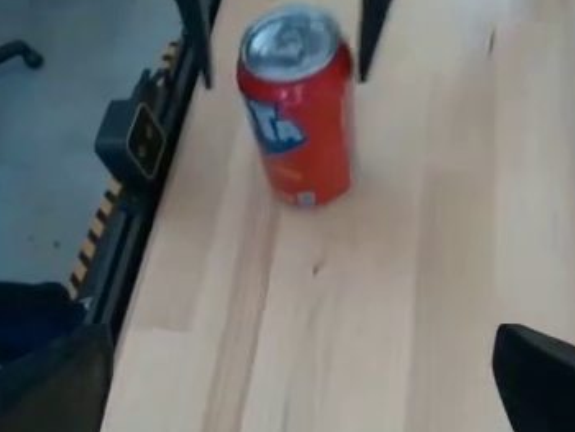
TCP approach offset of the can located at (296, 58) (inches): 8
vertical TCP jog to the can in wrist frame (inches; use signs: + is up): 2
